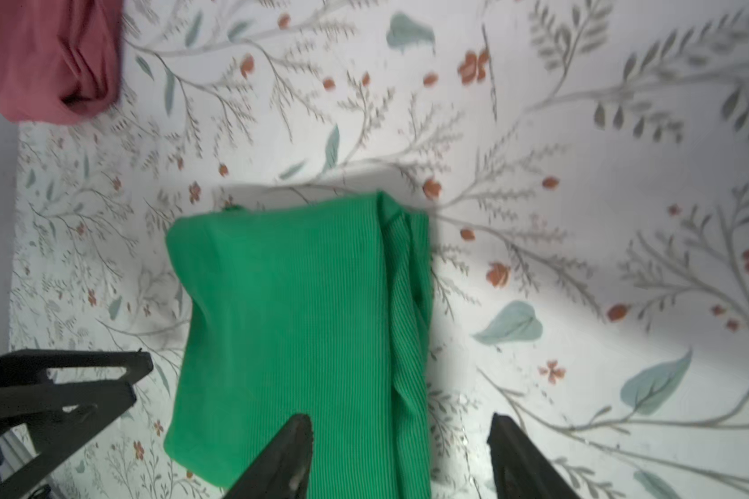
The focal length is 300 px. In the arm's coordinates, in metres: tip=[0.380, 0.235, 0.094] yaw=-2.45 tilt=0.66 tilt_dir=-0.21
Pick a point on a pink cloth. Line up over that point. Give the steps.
Pink cloth: pixel (56, 40)
Where the gripper would land: (458, 366)
Offset right in the picture ≈ -0.362 m
Offset up in the picture ≈ 0.251 m
Picture right, in the arm's axes = (cos(yaw), sin(yaw)) = (cos(-2.45), sin(-2.45)) = (-0.770, -0.638)
Picture up, in the arm's axes = (-sin(yaw), cos(yaw)) = (0.638, -0.770)
Move = offset right × picture right + offset up × picture up = -0.362 × (-0.770, -0.638) + 0.251 × (0.638, -0.770) = (0.439, 0.038) m
New position = tip + move = (0.380, 0.235) + (0.439, 0.038) = (0.819, 0.273) m
Distance to move = √(0.439² + 0.038²) = 0.441 m
Already lined up (within 0.02 m)? 0.441 ≥ 0.02, so no
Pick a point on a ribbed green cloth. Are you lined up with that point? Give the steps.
Ribbed green cloth: pixel (307, 284)
Where the gripper would land: (458, 366)
Offset right in the picture ≈ -0.073 m
Offset up in the picture ≈ 0.041 m
Picture right, in the arm's axes = (cos(yaw), sin(yaw)) = (cos(-2.45), sin(-2.45)) = (-0.770, -0.638)
Picture up, in the arm's axes = (-sin(yaw), cos(yaw)) = (0.638, -0.770)
Move = offset right × picture right + offset up × picture up = -0.073 × (-0.770, -0.638) + 0.041 × (0.638, -0.770) = (0.082, 0.015) m
New position = tip + move = (0.380, 0.235) + (0.082, 0.015) = (0.462, 0.250) m
Distance to move = √(0.082² + 0.015²) = 0.083 m
Lined up (within 0.02 m)? 0.083 ≥ 0.02, so no
